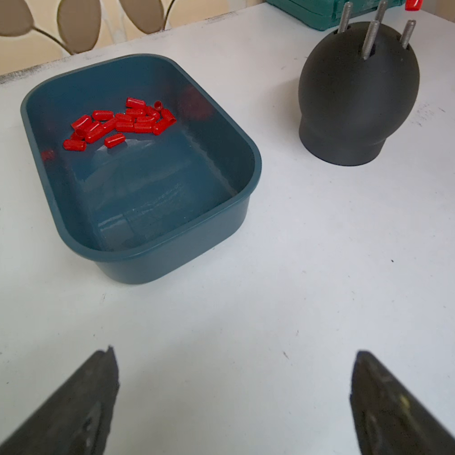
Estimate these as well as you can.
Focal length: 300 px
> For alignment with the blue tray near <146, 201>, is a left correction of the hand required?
Yep
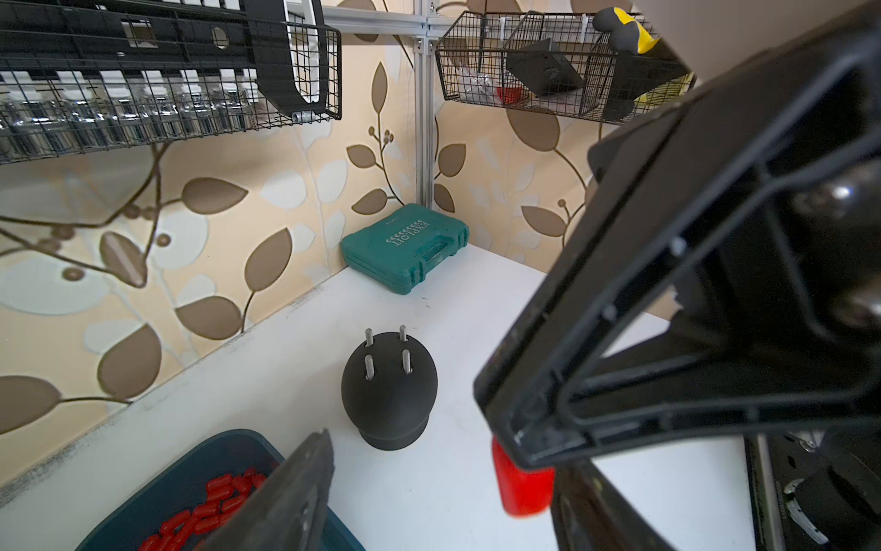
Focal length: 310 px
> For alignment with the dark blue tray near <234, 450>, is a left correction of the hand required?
Yep
